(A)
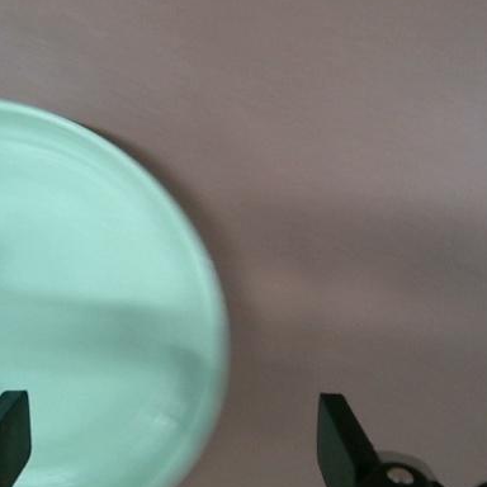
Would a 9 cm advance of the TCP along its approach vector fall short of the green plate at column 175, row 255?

no

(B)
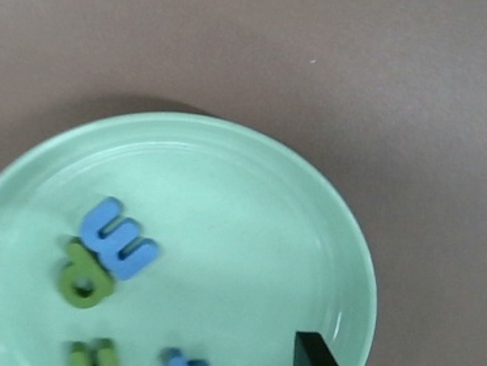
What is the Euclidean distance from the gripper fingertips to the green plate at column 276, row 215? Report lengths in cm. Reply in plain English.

The fingertips are 10.7 cm from the green plate at column 276, row 215.

